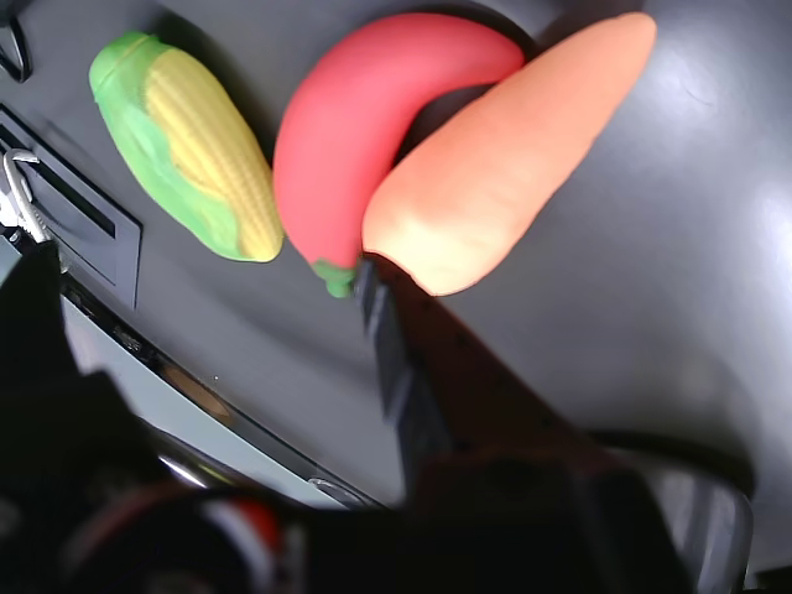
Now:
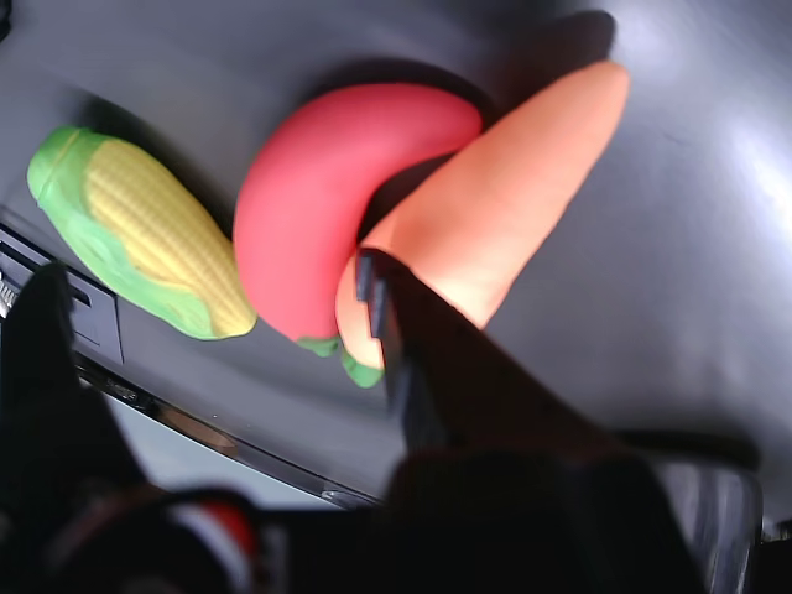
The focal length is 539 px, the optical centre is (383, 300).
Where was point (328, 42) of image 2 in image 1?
out of view
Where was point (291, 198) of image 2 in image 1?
[340, 100]
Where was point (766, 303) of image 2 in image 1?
[778, 288]
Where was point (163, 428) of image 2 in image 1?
[164, 385]
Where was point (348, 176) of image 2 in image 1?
[396, 85]
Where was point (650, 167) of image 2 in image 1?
[673, 123]
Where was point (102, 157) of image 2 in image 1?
[165, 60]
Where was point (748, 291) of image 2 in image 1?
[761, 271]
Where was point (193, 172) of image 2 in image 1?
[247, 93]
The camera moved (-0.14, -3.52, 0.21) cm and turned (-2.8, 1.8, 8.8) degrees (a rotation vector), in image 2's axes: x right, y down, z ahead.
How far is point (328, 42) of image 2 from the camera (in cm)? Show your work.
Same point in image 1: out of view, so can't triangulate
Depth ≈ 13.2 cm
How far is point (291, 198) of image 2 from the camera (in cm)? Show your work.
Same point in image 1: (340, 100)
Lens distortion: too large to triangulate
Depth ≈ 14.3 cm
